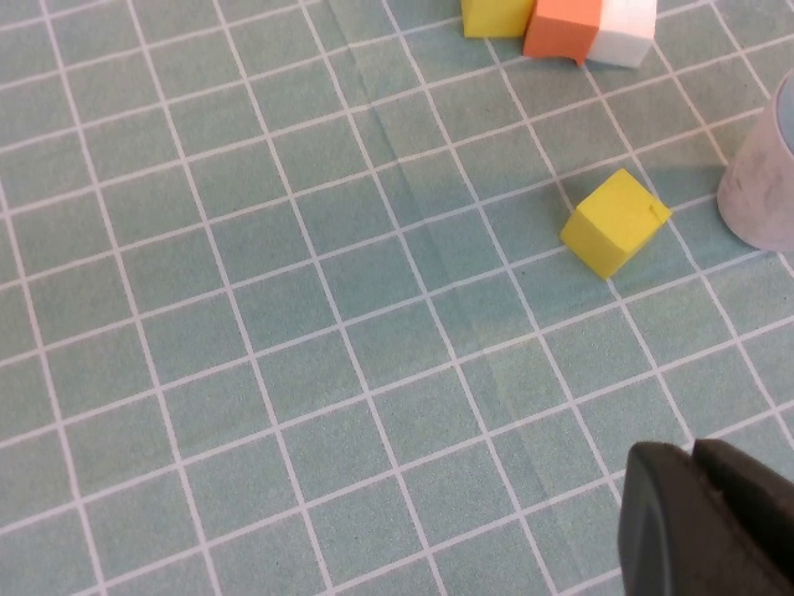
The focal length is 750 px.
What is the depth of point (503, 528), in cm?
35.8
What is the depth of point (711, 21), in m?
0.471
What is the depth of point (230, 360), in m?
0.383
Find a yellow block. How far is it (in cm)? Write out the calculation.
Pixel: (615, 220)
Edge pixels: (578, 257), (646, 190)
Apparent size = √((646 − 578)² + (257 − 190)²) = 95 px
True size ≈ 4.8 cm
Distance = focal length × true size / apparent size = 750 × 4.8 / 95 = 37.9 cm
